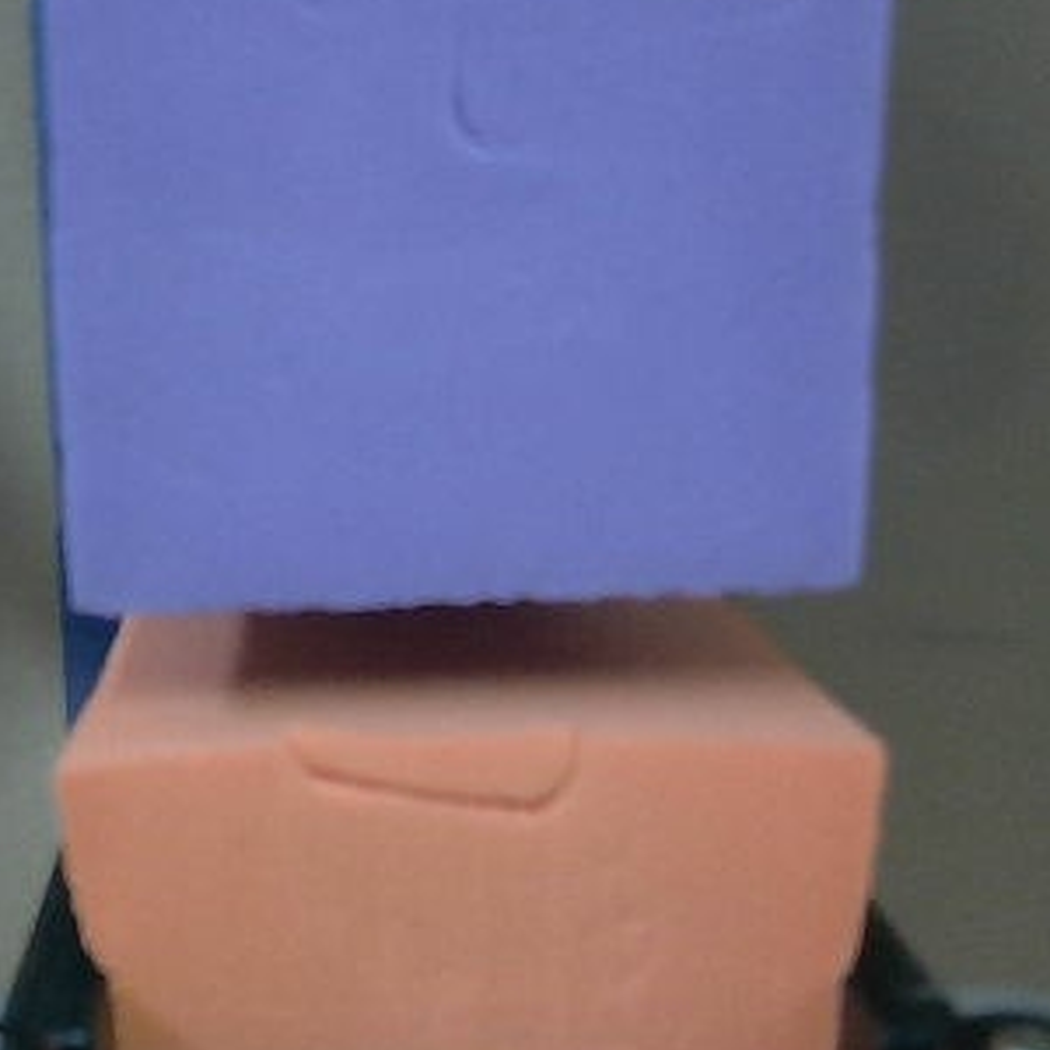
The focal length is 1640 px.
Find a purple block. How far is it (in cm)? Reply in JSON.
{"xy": [467, 36], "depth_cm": 11.5}
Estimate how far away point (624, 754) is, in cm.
11.7
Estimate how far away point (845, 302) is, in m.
0.118
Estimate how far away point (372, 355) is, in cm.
11.9
